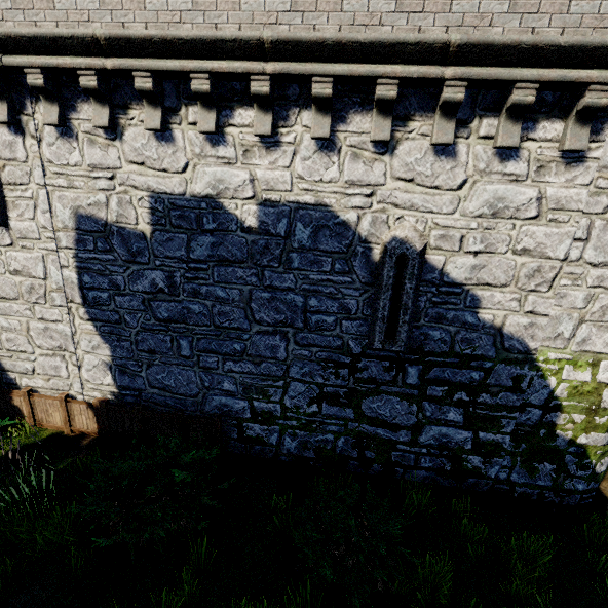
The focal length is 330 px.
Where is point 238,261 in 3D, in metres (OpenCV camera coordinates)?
(-1.31, -0.87, 6.60)

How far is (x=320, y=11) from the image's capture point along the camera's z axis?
4640 mm

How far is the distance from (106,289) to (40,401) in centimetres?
375

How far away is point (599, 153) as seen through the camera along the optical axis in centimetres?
517

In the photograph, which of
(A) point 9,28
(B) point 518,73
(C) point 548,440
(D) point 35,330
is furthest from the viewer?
(D) point 35,330

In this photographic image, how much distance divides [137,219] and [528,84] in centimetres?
705

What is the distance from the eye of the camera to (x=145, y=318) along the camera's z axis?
7339 mm

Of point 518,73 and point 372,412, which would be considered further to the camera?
point 372,412

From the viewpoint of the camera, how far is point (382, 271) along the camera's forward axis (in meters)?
6.18

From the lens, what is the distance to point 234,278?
6.73 m

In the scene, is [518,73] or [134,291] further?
[134,291]

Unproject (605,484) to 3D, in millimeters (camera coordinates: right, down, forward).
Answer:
(7296, 4351, 8046)

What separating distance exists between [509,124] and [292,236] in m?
3.98

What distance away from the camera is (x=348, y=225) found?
6.07m

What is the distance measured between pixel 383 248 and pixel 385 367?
8.29ft

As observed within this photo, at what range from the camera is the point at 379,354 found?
6.86 metres

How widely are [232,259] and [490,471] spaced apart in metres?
7.33

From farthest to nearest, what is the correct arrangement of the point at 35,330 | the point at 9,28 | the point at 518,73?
the point at 35,330
the point at 9,28
the point at 518,73

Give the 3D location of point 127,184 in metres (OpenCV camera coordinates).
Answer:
(-3.44, -2.35, 6.38)

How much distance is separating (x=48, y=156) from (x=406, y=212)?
6995 millimetres

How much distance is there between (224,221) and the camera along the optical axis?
636 cm

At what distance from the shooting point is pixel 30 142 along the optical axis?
633cm

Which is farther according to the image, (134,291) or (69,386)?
(69,386)
